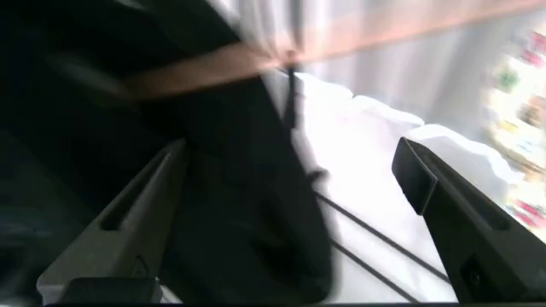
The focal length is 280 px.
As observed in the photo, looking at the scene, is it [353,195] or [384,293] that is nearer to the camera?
[384,293]

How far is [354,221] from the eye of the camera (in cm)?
117.1

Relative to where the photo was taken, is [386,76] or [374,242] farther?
[386,76]

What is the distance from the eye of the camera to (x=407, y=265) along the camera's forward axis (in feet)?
3.393

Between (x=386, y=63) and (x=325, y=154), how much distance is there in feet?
1.827

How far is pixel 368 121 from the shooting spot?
1521mm

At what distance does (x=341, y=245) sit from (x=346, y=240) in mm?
30

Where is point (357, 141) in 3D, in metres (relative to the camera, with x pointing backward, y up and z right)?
(-1.446, 0.055, 0.446)

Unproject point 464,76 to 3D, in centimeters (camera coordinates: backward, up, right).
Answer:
(-118.2, 32.8, 83.8)

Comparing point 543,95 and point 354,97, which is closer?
point 543,95

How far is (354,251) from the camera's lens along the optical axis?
1088 millimetres

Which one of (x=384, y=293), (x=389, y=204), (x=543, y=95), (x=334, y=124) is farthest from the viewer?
(x=334, y=124)

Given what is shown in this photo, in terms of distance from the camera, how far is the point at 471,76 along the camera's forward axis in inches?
45.68

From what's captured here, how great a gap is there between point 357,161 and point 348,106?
398 mm

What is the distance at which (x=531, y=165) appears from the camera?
19.44 inches

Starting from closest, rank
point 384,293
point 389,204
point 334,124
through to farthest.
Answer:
point 384,293 → point 389,204 → point 334,124

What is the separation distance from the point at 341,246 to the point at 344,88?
96.6cm

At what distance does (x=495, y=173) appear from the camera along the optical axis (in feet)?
4.057

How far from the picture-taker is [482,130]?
126.9 cm

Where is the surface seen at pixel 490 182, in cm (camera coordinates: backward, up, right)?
(-121.3, -13.8, 98.2)

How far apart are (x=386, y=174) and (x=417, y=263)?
1.362ft

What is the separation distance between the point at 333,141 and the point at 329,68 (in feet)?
1.579

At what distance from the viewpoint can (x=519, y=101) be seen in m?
0.512
